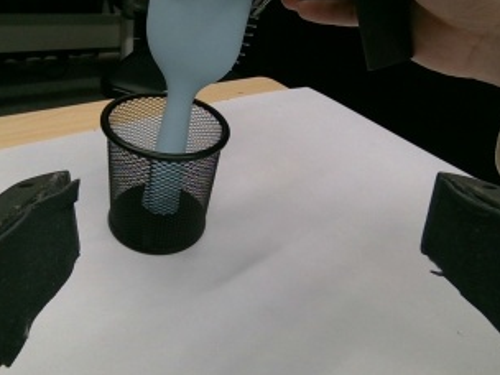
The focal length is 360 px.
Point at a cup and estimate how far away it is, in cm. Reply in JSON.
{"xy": [160, 181], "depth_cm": 23.6}
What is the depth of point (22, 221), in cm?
6.4
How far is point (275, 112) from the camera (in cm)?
52.7
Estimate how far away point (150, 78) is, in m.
1.05
